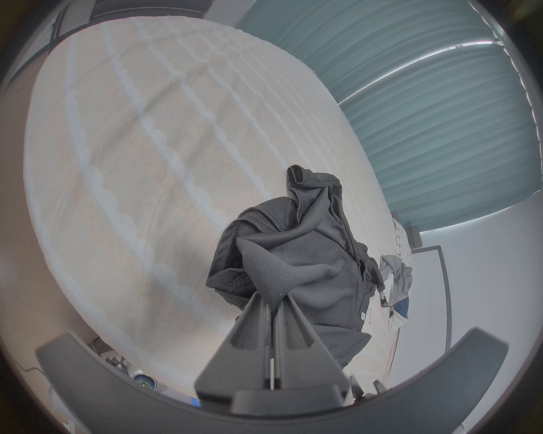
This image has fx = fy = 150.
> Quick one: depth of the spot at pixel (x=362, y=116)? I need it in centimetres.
about 107.3 centimetres
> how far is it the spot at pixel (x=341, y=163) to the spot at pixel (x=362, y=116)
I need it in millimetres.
about 1167 millimetres
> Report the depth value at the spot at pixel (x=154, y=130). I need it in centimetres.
about 11.6 centimetres
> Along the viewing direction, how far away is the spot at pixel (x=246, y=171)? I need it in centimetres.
about 18.7 centimetres
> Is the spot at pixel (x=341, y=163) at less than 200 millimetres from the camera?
no
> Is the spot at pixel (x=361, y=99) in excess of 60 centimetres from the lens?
yes
